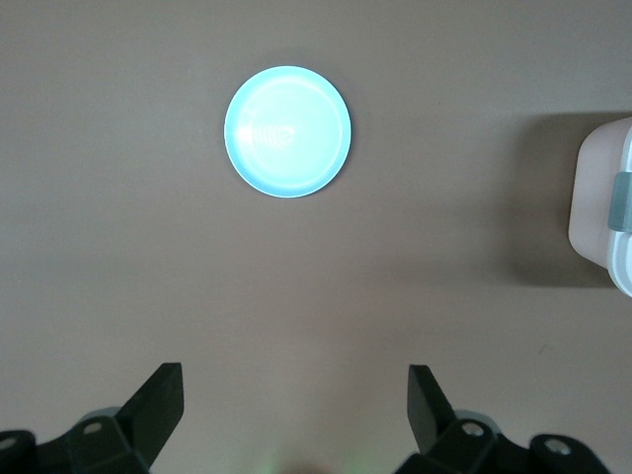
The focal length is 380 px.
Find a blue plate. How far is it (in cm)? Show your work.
Location: (288, 122)
Endpoints: (287, 66), (287, 197)
Size in pixels = 197 − 66 = 131 px
Actual size ≈ 18.5 cm
Depth = focal length × actual size / size in pixels = 380 × 18.5 / 131 = 53.7 cm
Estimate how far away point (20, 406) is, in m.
0.70
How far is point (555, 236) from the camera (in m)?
0.57
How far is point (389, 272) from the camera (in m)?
0.60
